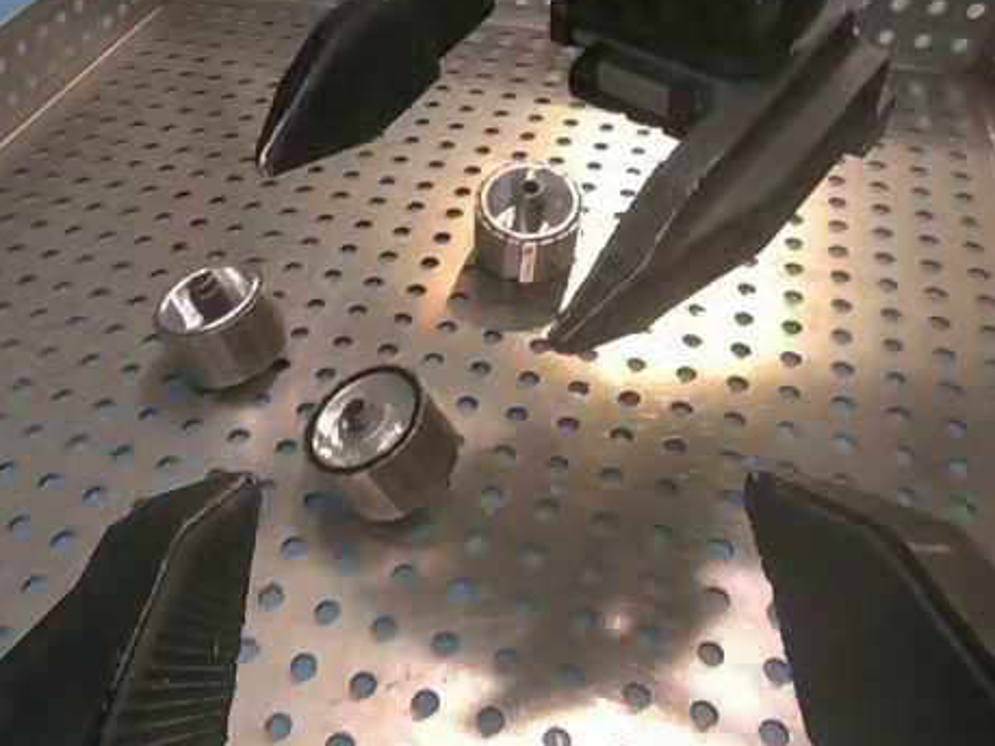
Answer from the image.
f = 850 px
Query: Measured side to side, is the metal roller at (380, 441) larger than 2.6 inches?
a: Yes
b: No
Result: b: No
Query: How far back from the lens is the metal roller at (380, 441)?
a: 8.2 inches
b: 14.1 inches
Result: a: 8.2 inches
